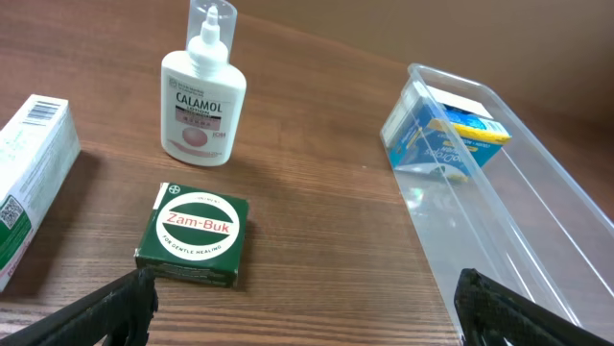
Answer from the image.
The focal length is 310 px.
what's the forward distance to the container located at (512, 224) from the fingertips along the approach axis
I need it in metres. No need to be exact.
I'd say 0.11m.

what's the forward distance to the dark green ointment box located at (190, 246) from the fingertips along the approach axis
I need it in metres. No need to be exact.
I'd say 0.09m.

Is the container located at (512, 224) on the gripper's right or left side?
Easy: right.

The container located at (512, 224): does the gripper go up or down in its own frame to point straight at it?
Shift down.

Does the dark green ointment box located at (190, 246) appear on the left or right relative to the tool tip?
My answer: left.

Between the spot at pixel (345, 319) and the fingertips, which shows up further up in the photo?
The fingertips are further up in the photo.

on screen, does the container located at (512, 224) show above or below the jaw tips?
In the picture, the container located at (512, 224) is above the jaw tips.

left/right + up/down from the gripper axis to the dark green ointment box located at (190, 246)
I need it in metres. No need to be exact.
Shift 0.08m to the left and 0.06m down.

